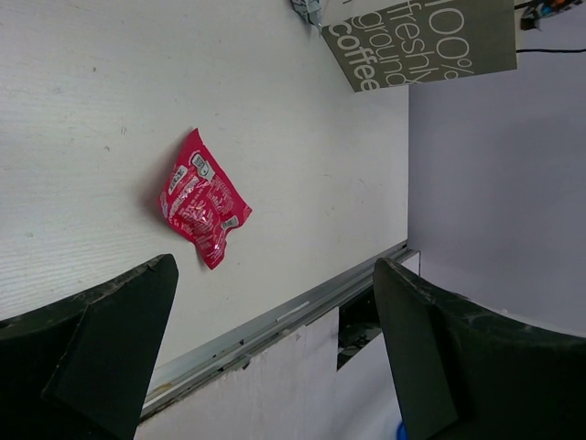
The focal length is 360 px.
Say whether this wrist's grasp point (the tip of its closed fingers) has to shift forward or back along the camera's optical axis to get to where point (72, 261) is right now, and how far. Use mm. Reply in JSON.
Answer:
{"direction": "forward", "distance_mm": 104}

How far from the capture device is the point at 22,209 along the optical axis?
0.227 m

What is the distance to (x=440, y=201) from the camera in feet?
2.690

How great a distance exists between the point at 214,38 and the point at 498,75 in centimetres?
63.0

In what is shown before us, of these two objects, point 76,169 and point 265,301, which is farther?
point 265,301

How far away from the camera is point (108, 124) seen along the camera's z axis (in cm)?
26.7

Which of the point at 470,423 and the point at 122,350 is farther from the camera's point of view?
the point at 122,350

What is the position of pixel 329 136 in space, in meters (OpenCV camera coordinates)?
(0.062, -0.126, 0.517)

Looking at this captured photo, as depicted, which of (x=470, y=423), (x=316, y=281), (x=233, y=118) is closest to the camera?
(x=470, y=423)

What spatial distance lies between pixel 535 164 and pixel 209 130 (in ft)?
2.205

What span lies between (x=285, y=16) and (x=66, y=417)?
451mm

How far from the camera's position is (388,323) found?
5.02 inches

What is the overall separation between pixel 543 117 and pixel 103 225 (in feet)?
2.570

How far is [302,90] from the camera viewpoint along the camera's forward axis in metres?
0.460

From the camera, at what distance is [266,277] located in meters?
0.428

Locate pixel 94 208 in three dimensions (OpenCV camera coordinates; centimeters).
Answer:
(-14.1, -1.1, 26.3)

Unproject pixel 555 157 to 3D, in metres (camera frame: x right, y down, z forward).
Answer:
(0.518, -0.128, 0.684)

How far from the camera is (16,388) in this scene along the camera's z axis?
0.208ft

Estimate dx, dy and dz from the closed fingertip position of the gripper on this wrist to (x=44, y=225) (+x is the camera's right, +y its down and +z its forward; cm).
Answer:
(-15.6, -1.6, 8.8)

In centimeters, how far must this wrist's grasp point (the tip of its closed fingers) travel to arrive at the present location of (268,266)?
28.1

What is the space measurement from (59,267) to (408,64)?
0.474 m

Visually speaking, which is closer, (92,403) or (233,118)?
(92,403)

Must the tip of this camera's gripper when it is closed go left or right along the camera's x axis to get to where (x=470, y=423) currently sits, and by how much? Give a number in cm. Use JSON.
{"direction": "right", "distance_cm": 4.4}

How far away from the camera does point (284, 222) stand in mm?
447

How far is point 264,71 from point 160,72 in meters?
0.136

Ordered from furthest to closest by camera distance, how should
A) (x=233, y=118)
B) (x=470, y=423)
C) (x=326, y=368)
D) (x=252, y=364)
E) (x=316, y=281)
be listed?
1. (x=326, y=368)
2. (x=316, y=281)
3. (x=252, y=364)
4. (x=233, y=118)
5. (x=470, y=423)

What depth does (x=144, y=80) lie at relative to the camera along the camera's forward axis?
0.287 meters
